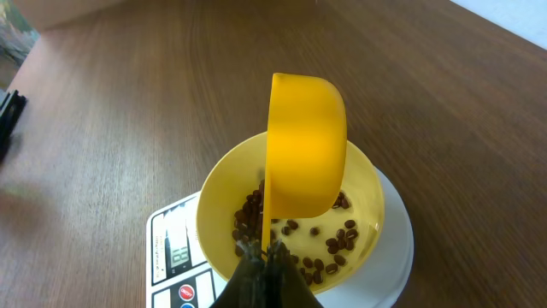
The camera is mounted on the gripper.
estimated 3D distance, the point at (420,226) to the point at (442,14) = 353 mm.
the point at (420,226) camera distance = 232 mm.
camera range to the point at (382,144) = 291 mm.
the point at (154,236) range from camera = 259 mm.
